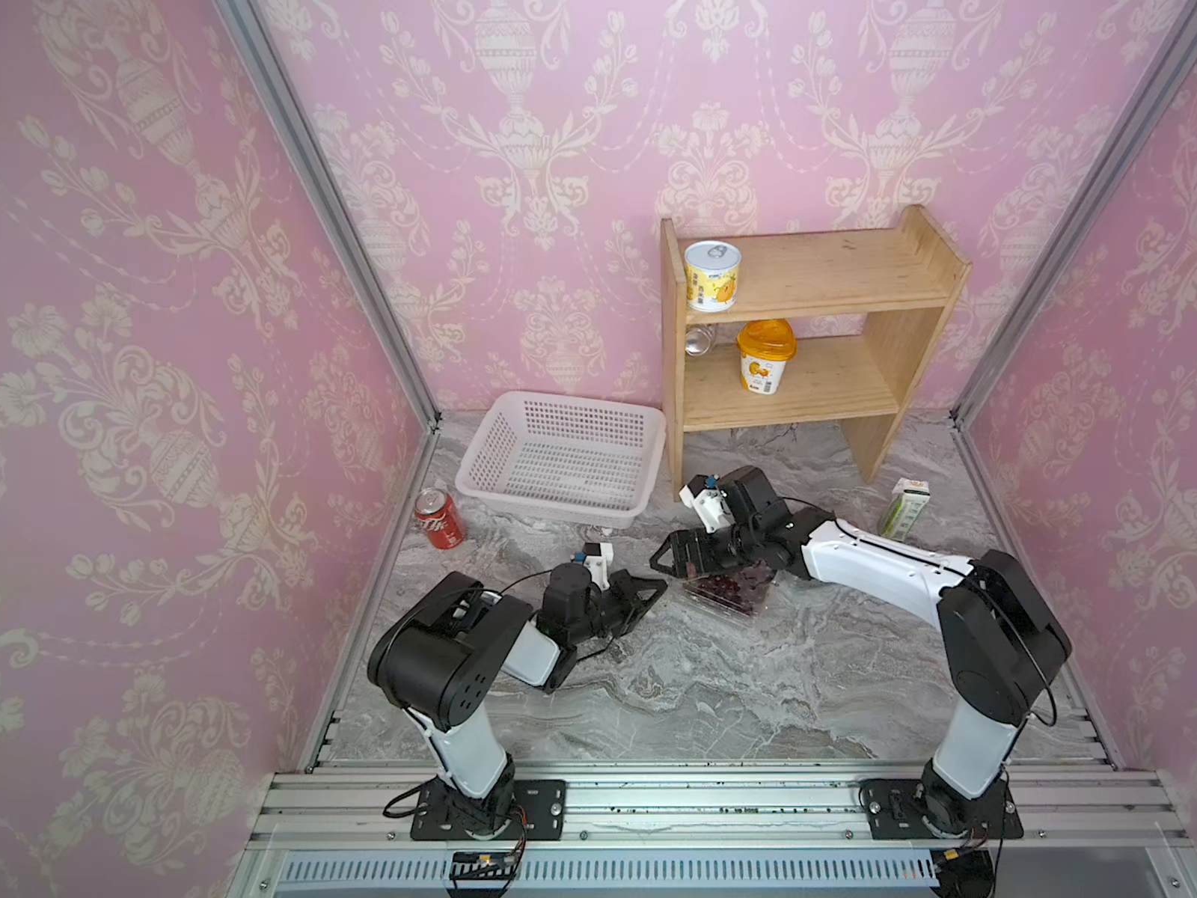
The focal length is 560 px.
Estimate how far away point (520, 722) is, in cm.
83.1
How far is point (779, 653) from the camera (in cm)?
89.7
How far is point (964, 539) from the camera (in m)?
1.032
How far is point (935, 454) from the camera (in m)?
1.164
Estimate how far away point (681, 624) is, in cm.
92.7
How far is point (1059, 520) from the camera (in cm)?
97.6
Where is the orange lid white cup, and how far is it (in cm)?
(764, 347), 89.4 cm
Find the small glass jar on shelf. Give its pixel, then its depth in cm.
(699, 337), 96.4 cm
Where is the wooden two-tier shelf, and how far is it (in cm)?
(786, 330), 91.0 cm
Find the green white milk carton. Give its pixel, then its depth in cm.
(910, 497), 92.6 cm
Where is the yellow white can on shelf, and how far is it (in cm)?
(712, 280), 72.4 cm
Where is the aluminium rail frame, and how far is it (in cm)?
(795, 825), 74.5 cm
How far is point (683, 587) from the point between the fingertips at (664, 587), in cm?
5.0
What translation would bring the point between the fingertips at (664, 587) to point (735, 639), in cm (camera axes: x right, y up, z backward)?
11.6, -8.6, 0.0
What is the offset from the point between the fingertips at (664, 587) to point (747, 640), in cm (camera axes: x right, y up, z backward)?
13.6, -8.8, 0.1
